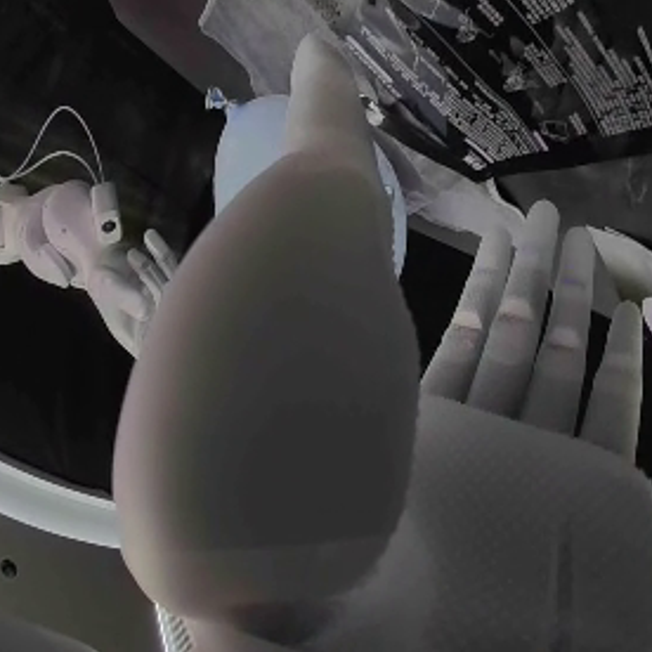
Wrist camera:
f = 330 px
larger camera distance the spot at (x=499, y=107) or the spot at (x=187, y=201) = the spot at (x=187, y=201)
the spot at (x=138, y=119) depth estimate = 104.9 centimetres
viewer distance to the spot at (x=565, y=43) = 7.5 centimetres
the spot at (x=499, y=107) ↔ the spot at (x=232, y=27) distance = 24.6 centimetres
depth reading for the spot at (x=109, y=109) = 98.8 centimetres
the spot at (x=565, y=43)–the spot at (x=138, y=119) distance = 139.1 centimetres
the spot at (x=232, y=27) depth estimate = 23.7 centimetres
